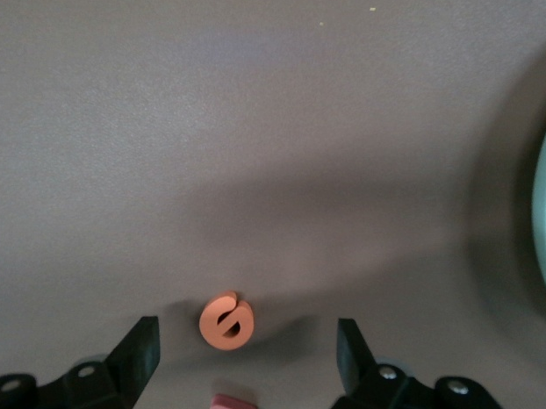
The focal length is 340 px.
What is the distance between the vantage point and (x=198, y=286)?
0.549 feet

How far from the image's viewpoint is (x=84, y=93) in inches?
6.12

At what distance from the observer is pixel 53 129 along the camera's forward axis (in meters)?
0.157

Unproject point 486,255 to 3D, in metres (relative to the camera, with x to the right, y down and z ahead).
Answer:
(0.105, 0.025, 0.165)

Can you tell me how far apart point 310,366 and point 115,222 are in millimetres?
121

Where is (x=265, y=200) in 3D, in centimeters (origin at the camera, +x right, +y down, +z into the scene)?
(-0.4, -0.2, 16.2)

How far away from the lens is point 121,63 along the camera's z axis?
15.4 cm

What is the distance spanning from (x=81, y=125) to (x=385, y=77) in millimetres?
143

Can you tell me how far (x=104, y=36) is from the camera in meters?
0.152

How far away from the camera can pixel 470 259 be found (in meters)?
0.165

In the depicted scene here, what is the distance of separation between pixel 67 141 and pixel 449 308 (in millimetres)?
202

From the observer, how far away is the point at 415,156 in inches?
6.29

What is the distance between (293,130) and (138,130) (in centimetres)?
7.2

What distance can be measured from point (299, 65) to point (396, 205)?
8.0 cm

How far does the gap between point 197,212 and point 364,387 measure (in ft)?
0.335

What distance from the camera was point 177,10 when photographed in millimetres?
151

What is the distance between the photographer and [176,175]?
0.160m

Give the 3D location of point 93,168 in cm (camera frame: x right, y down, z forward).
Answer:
(-8.5, -1.7, 16.0)
